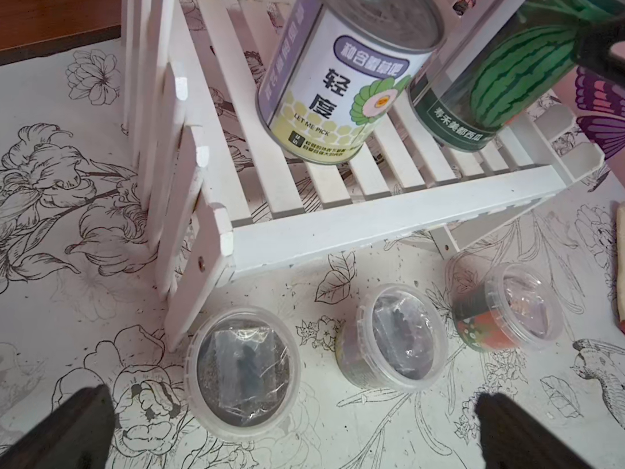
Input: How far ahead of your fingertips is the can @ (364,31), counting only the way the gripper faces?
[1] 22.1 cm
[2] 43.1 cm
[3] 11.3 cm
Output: 3
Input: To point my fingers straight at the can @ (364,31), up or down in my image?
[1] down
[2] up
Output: 2
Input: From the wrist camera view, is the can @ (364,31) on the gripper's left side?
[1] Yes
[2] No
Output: 2
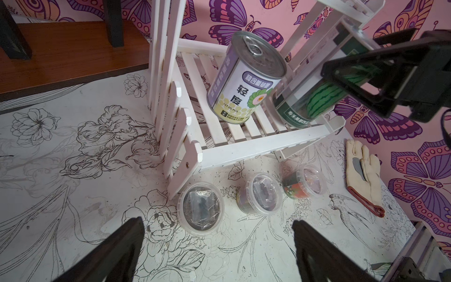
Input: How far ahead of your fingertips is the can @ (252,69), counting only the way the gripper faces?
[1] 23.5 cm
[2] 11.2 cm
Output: 2
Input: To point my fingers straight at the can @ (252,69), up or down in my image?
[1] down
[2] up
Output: 2
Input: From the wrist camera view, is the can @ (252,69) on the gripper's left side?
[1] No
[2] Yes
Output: 1
